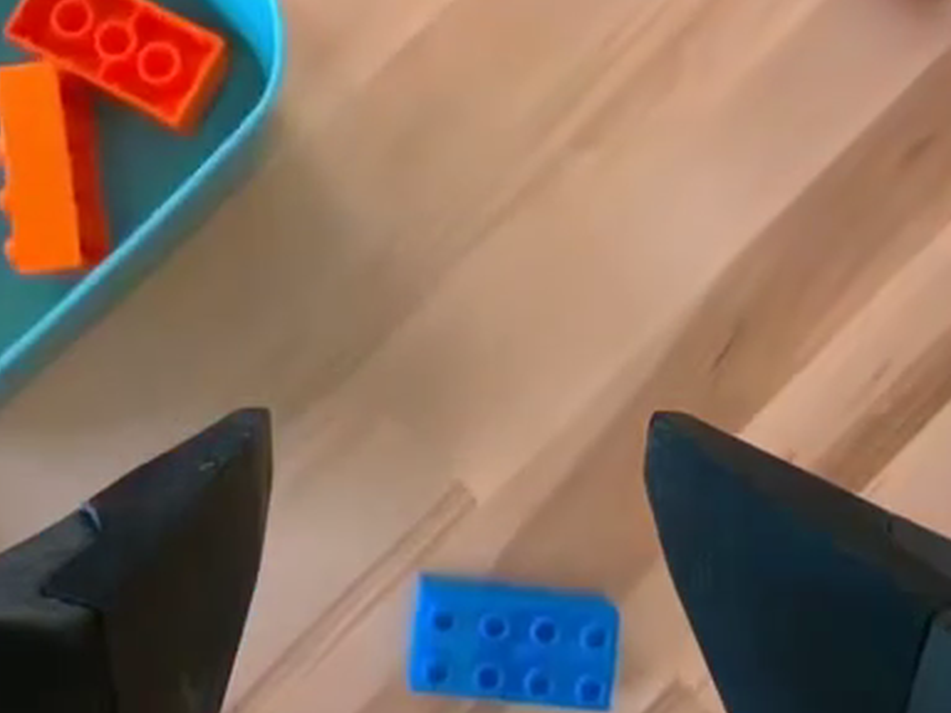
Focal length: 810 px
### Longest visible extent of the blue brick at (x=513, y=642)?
6.8 centimeters

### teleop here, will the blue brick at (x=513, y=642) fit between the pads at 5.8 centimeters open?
Yes

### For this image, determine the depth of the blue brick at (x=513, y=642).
26.1 centimeters

